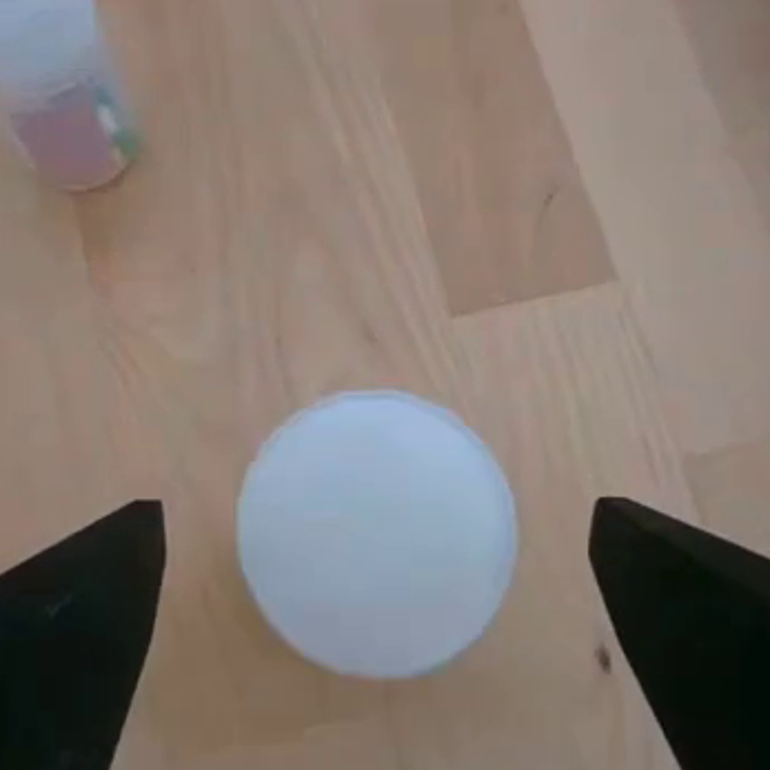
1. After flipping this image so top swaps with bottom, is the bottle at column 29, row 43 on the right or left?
left
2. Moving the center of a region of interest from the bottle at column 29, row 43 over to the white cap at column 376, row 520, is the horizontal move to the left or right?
right
